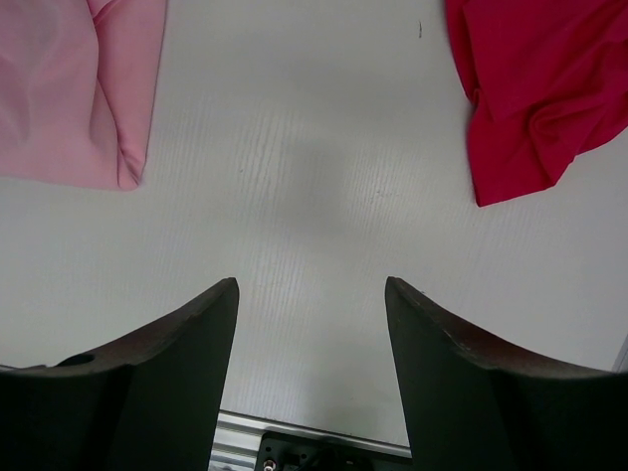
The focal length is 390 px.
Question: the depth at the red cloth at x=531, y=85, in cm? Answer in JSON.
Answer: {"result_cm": 31}

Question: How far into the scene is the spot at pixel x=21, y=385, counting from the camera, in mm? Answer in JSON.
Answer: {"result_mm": 42}

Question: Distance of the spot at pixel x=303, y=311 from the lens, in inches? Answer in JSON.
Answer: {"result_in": 15}

